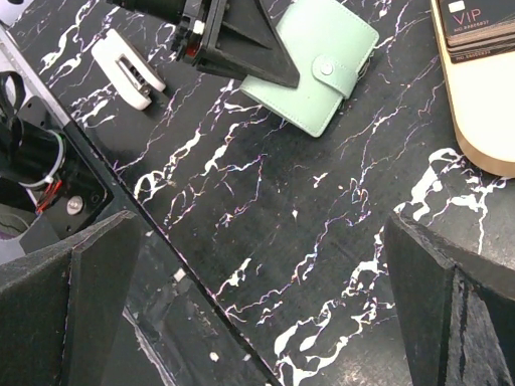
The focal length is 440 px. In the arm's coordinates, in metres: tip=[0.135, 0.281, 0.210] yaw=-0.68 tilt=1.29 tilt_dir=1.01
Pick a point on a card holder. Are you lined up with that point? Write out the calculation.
Card holder: pixel (327, 37)
Spot straight below the gripper: (371, 289)
Error right in the image ≈ -0.008 m
Error up in the image ≈ 0.191 m
Image right, in the arm's axes = (cos(yaw), sin(yaw)) = (cos(-0.68), sin(-0.68)) = (0.778, -0.629)
Image up, in the arm's axes = (-sin(yaw), cos(yaw)) = (0.629, 0.778)
Move = error right * image right + error up * image up = -0.008 * (0.778, -0.629) + 0.191 * (0.629, 0.778) = (0.114, 0.154) m
New position = tip + move = (0.135, 0.281) + (0.114, 0.154) = (0.249, 0.435) m
Distance to move = sqrt(0.114^2 + 0.154^2) = 0.192 m
Lined up (within 0.02 m)? 0.192 >= 0.02, so no
